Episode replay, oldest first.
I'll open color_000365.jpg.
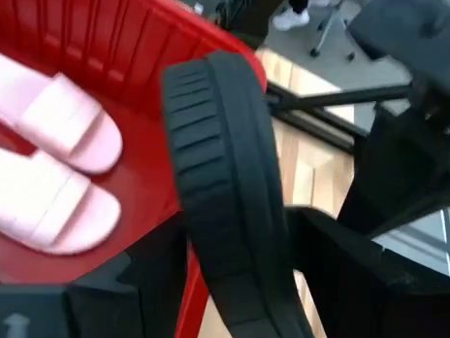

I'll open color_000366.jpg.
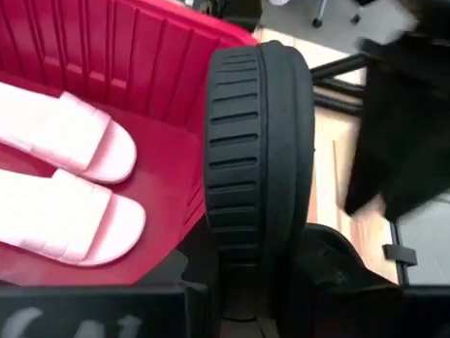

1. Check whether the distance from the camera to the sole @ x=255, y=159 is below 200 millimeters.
Yep
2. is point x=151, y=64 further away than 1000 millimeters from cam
Nope
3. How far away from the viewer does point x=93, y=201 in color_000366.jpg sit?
374 millimeters
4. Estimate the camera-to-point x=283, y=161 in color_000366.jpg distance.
72 millimeters
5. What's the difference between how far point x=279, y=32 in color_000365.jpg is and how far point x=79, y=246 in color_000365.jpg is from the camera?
2004 millimeters
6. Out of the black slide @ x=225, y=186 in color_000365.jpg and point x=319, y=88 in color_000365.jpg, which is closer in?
The black slide @ x=225, y=186 in color_000365.jpg
